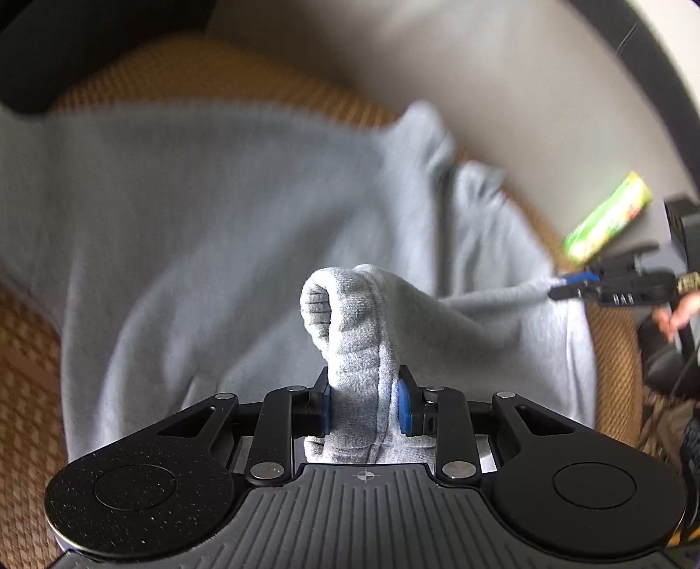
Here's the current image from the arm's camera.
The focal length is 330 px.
[request] what is distance of the point at (515,107) to the camera
[cm]
[reply] 39.8
[request] how far the sleeve cuff located at (346,315) from the can located at (606,221)
[cm]
[reply] 58.3
[request] Say the depth of the can located at (606,221). [cm]
[reply] 46.1
[request] What's nearer the camera in this picture, the point at (413,428) or the point at (286,332)?
[reply] point at (413,428)
[request] Which one is more in the foreground, the sleeve cuff located at (346,315) or the point at (451,172)?
[reply] sleeve cuff located at (346,315)
[request] What's the distance to the point at (432,197) from the camera position, in cm?
[reply] 33.3
[request] The point at (215,415) and the point at (243,144): which one is nearer to the camera?
[reply] point at (215,415)
[request] The point at (243,144) and the point at (451,172): distance, in cm?
[reply] 24.6
